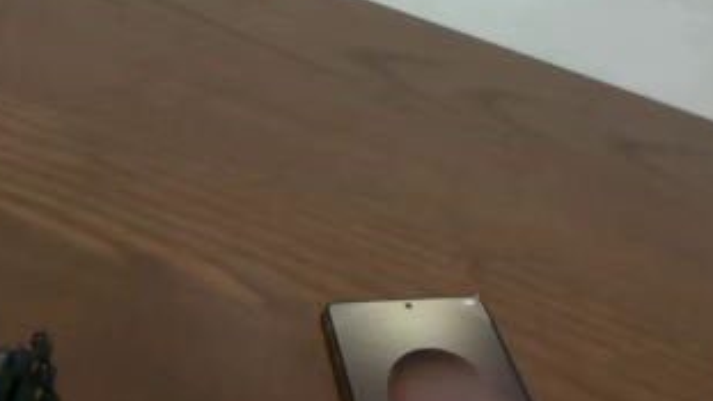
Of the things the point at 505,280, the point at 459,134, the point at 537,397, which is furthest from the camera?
the point at 459,134

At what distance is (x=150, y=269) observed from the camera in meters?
0.322

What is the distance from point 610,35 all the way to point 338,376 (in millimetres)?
414

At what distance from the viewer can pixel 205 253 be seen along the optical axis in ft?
1.108

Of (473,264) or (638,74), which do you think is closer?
(473,264)

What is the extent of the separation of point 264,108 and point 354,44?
0.124 metres

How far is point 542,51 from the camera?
606 millimetres

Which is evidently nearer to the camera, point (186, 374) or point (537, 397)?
point (186, 374)

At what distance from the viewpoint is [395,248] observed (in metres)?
0.375

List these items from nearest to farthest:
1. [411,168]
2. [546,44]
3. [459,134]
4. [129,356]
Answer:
[129,356]
[411,168]
[459,134]
[546,44]

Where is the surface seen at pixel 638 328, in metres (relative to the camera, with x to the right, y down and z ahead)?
(0.145, 0.065, 0.379)

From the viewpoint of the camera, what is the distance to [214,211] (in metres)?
0.360

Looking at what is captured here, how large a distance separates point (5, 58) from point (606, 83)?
0.449 meters

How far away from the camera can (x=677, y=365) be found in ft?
1.200

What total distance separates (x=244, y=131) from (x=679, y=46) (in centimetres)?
37.8

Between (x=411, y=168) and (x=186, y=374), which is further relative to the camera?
(x=411, y=168)

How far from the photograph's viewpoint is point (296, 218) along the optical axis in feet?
1.218

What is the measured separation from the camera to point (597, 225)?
441mm

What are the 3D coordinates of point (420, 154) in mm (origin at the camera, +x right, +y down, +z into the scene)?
(39, -28, 446)

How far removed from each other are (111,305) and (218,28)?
24.9 cm

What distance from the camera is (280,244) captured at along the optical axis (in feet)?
1.166

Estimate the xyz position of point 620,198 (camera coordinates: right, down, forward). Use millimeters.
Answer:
(171, -2, 473)

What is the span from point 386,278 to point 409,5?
0.314 m
